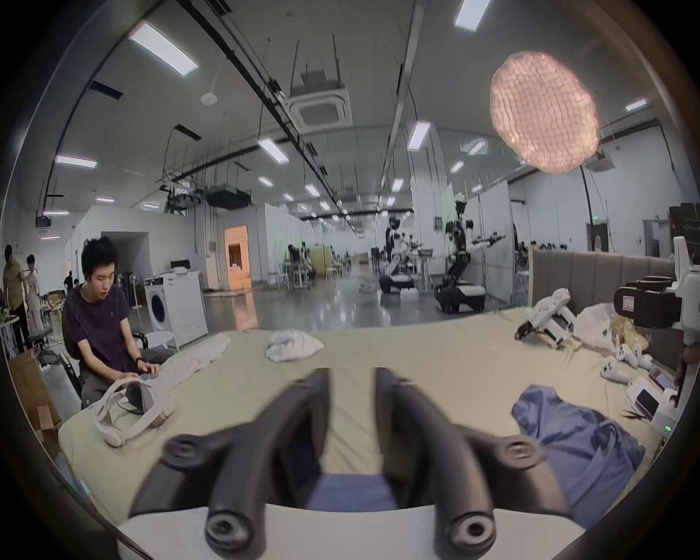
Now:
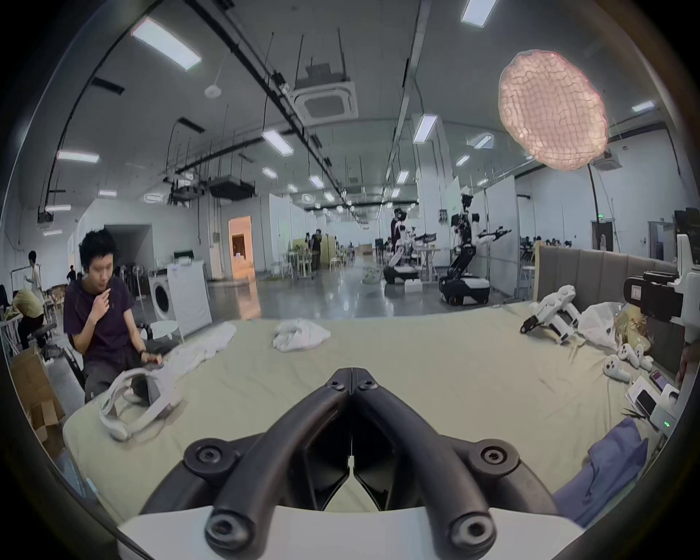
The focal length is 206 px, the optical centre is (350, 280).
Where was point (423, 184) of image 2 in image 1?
[417, 192]
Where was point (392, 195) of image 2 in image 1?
[388, 203]
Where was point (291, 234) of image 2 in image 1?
[287, 244]
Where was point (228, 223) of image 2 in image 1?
[225, 232]
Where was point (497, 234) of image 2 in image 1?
[491, 240]
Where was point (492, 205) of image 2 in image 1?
[486, 211]
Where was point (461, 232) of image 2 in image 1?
[455, 239]
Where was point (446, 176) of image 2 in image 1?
[441, 183]
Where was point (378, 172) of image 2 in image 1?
[373, 181]
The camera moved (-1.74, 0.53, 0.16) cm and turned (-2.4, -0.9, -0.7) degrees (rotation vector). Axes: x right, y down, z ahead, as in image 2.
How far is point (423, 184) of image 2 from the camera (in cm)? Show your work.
In image 1: (417, 192)
Lens distortion: too large to triangulate
Estimated depth ≈ 546.5 cm
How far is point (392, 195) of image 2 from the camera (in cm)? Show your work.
In image 1: (388, 203)
Lens distortion: small
With the camera's turn undone = (388, 203) rotated by (2.4, 0.9, 0.7) degrees = (393, 193)
Parallax in y = 193 - 195 = -2 px, too small to triangulate
Estimated depth ≈ 714.6 cm
